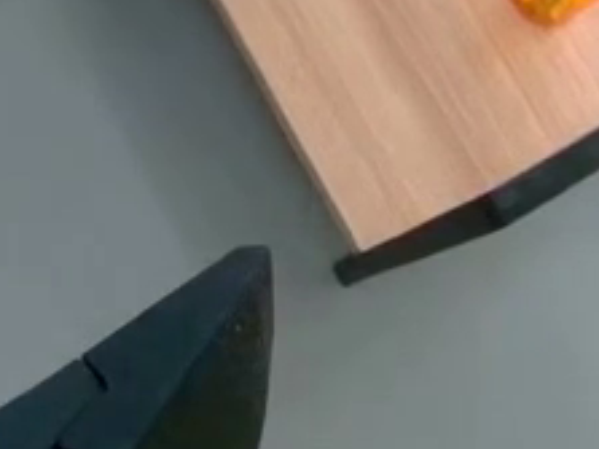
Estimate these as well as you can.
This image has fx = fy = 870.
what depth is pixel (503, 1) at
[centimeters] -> Looks like 40.3 centimeters.
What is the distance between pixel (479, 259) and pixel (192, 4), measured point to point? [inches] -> Roughly 7.3 inches.
